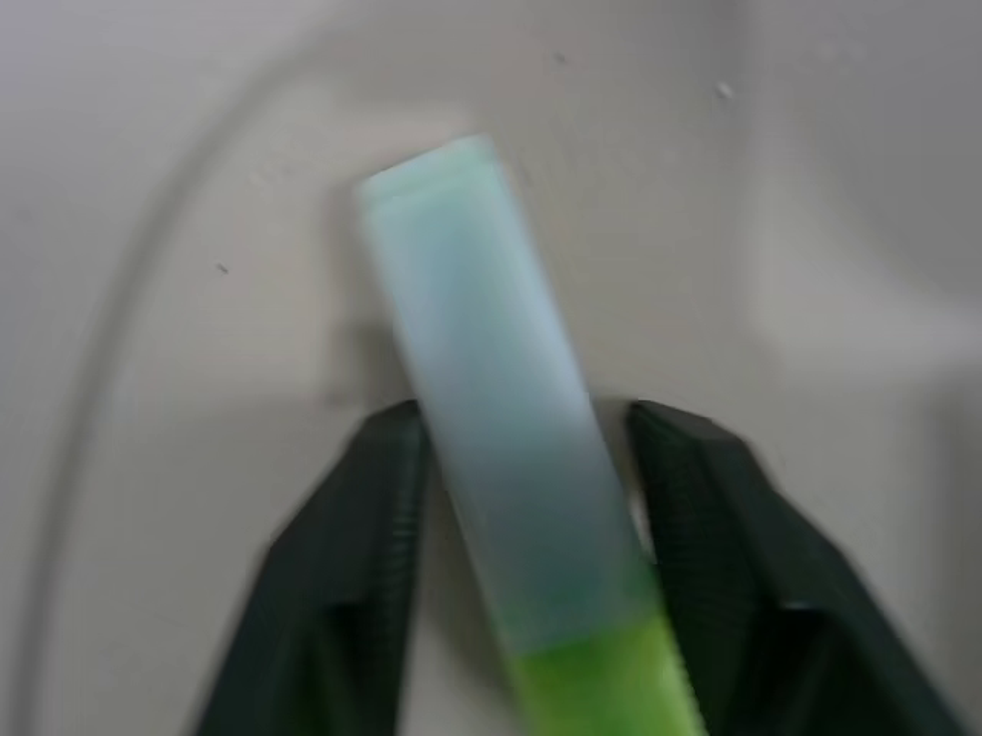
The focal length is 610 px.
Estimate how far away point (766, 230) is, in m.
0.10
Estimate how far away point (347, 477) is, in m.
0.08
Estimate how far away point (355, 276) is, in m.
0.10
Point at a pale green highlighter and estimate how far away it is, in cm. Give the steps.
Location: (568, 578)
Opposite edges: (446, 481), (599, 429)
Size in pixels = √((599 − 446)² + (481 − 429)²) = 162 px
Physical size ≈ 2.5 cm
Distance from the camera = focal length × physical size ÷ size in pixels = 610 × 2.5 ÷ 162 = 9.4 cm
